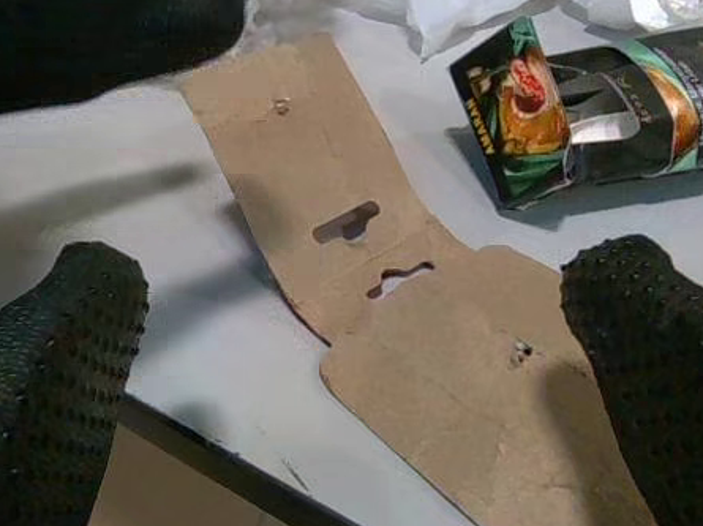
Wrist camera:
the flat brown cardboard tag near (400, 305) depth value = 14.9 cm
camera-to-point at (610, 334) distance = 9.3 cm
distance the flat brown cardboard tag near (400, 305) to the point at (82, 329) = 8.5 cm
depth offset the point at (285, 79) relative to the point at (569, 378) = 3.1 cm
